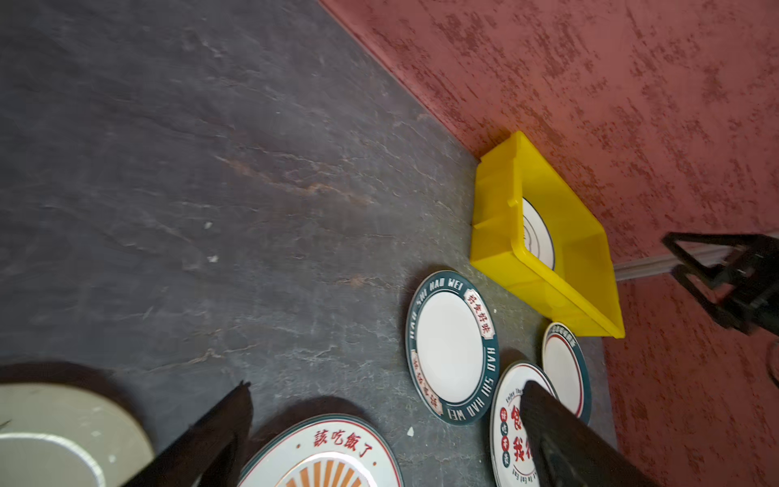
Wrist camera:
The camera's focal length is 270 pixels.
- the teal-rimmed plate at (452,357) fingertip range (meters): 0.30
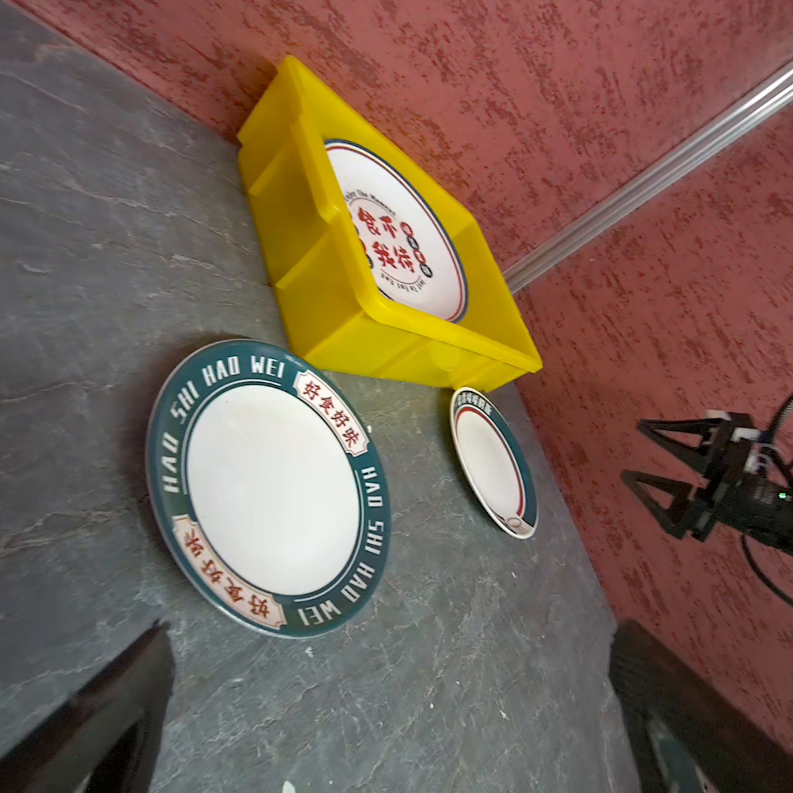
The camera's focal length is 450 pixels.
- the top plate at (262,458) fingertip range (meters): 0.21
